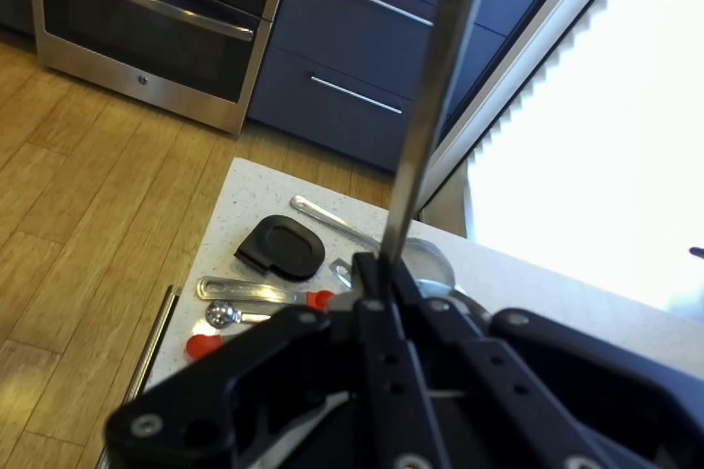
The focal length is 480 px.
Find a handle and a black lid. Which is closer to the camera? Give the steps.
Handle: pixel (424, 123), depth ≈ 11.9 cm
Black lid: pixel (287, 247), depth ≈ 39.9 cm
Depths: 11.9 < 39.9
Answer: handle
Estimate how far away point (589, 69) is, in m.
1.169
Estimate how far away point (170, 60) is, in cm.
160.0
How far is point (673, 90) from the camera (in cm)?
88.7
